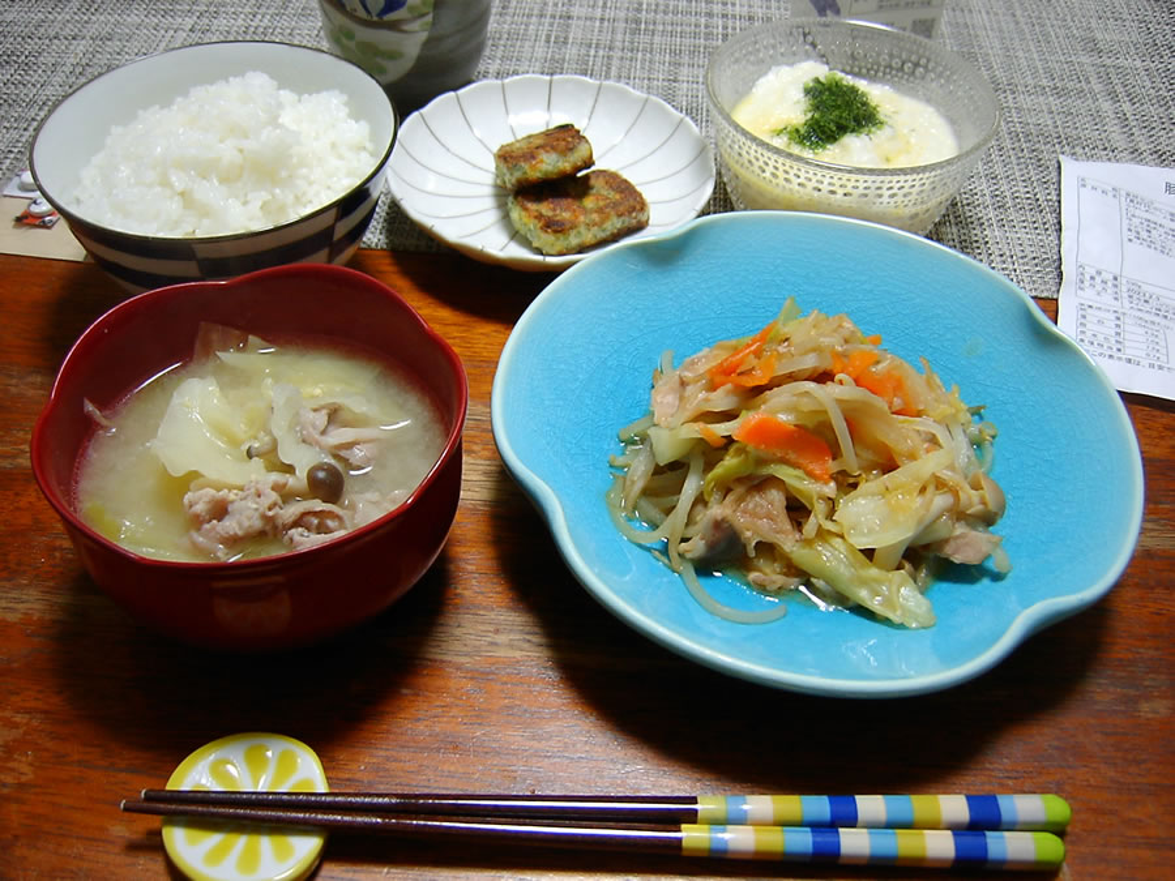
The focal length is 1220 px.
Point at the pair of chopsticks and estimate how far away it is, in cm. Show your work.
Pixel: (676, 822)
Edge pixels: (122, 803), (1062, 829)
Apparent span = √((1062 - 122)² + (829 - 803)²) = 940 px
Actual span ≈ 23.0 cm
Distance = focal length × actual span / apparent span = 1220 × 23.0 / 940 = 29.9 cm
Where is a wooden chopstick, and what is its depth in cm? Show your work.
Pixel: (657, 835)
Edge pixels: (122, 803), (1062, 855)
Apparent span = √((1062 - 122)² + (855 - 803)²) = 941 px
Actual span ≈ 22.8 cm
Distance = focal length × actual span / apparent span = 1220 × 22.8 / 941 = 29.6 cm
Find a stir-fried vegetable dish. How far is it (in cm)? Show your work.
Pixel: (808, 469)
Edge pixels: (620, 437), (1000, 500)
Apparent span = √((1000 - 620)² + (500 - 437)²) = 385 px
Actual span ≈ 11.2 cm
Distance = focal length × actual span / apparent span = 1220 × 11.2 / 385 = 35.5 cm
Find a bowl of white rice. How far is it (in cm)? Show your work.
Pixel: (218, 162)
Edge pixels: (35, 180), (393, 141)
Apparent span = √((393 - 35)² + (180 - 141)²) = 360 px
Actual span ≈ 12.4 cm
Distance = focal length × actual span / apparent span = 1220 × 12.4 / 360 = 42.0 cm
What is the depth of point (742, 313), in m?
0.417
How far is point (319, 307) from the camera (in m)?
0.362
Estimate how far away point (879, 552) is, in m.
0.341
